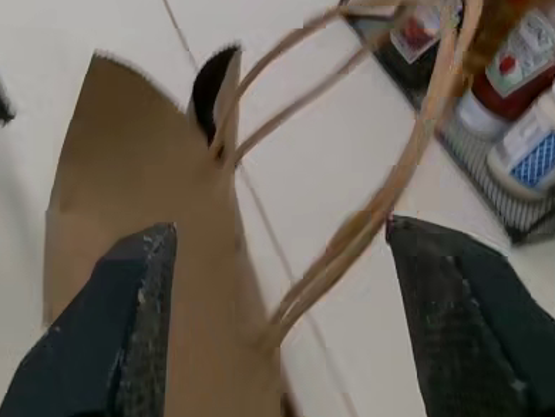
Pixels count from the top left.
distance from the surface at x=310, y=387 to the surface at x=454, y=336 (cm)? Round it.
24 centimeters.
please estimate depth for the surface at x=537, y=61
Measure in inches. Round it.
19 inches.
